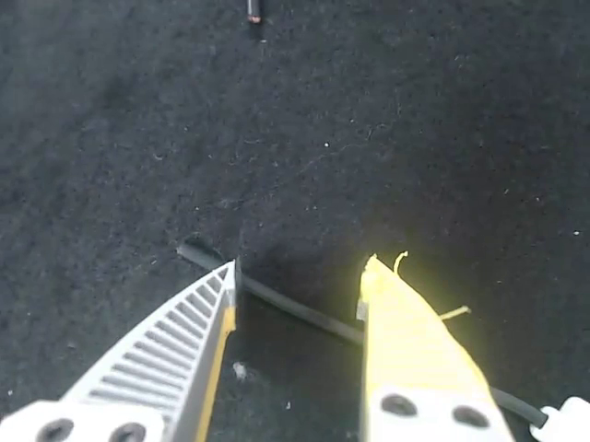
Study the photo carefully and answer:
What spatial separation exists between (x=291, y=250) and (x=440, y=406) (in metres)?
0.068

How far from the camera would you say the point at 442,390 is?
78 mm

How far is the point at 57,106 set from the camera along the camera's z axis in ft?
0.416

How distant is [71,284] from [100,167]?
37mm

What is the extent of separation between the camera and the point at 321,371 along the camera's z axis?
0.134 m

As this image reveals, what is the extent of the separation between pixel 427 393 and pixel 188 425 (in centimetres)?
4.4

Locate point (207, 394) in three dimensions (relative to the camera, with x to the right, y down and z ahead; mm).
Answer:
(-16, 38, 88)

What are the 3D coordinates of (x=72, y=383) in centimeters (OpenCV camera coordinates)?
(-6.5, 5.1, 12.9)

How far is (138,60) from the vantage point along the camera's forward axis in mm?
128

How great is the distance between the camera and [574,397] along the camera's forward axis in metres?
0.141

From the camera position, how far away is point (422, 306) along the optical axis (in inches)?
4.04

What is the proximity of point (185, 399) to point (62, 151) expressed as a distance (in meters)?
0.089

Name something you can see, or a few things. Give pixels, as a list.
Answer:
- thin black cable (286, 303)

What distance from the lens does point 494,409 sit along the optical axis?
0.244 feet

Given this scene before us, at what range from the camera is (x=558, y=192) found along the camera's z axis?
0.140 m
